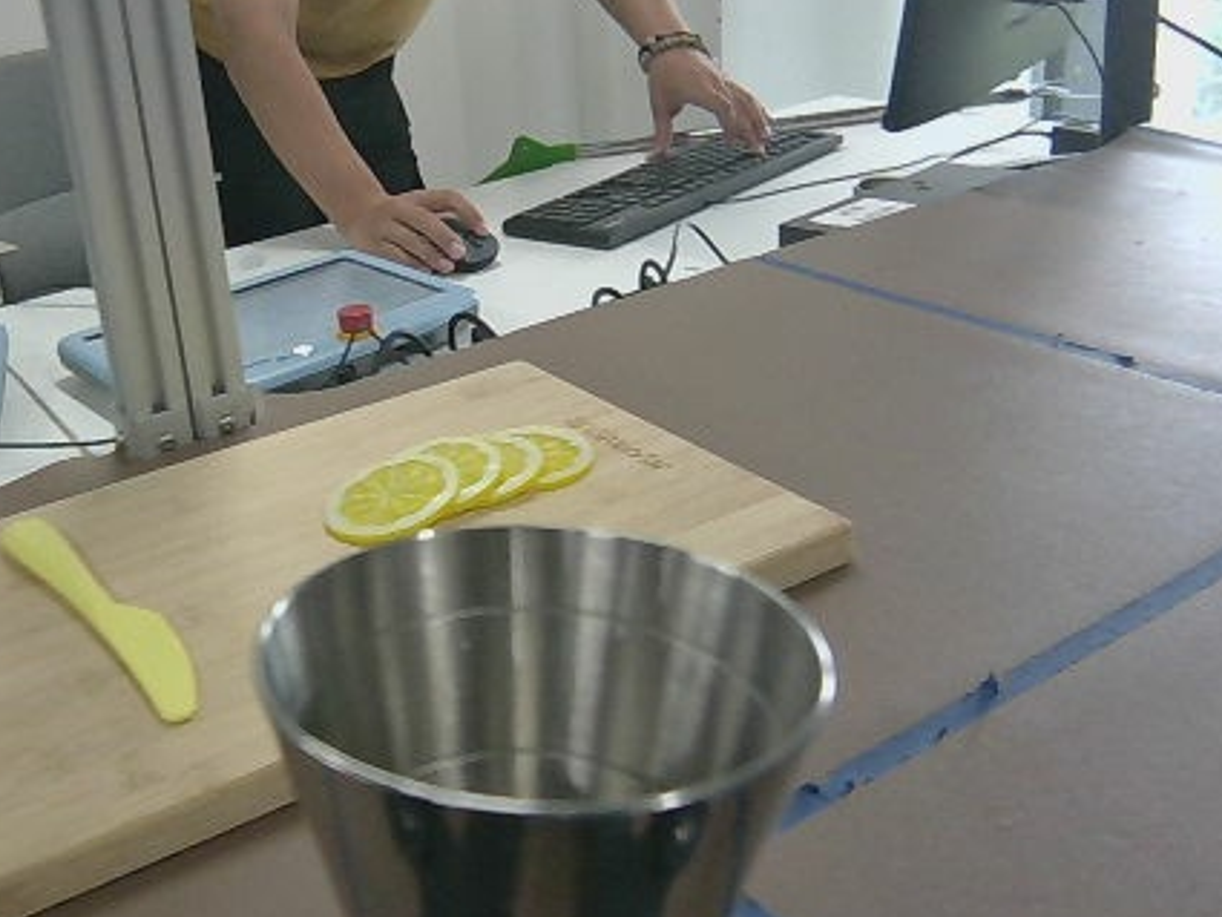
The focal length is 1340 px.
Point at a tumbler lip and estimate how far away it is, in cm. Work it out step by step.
Pixel: (774, 754)
Edges: (254, 656), (834, 685)
Apparent size = √((834 − 254)² + (685 − 656)²) = 581 px
True size ≈ 8.3 cm
Distance from the camera = focal length × true size ÷ apparent size = 1340 × 8.3 ÷ 581 = 19.1 cm
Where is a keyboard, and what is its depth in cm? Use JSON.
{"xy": [654, 194], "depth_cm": 137.4}
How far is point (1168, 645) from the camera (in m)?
0.447
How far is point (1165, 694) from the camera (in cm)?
42.3
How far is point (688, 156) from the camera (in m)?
1.505
